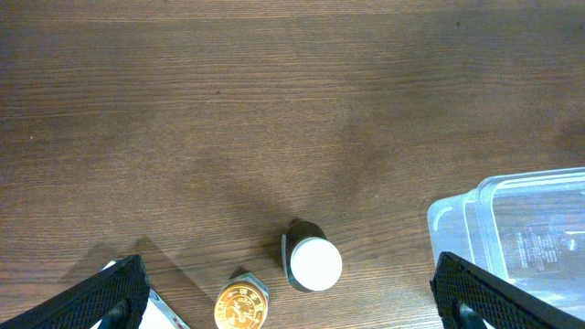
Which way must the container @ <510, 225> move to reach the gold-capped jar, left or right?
Left

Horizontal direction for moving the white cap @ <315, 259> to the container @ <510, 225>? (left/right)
Right

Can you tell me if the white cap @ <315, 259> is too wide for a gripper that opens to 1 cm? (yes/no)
Yes

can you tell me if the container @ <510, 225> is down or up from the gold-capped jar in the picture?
Up

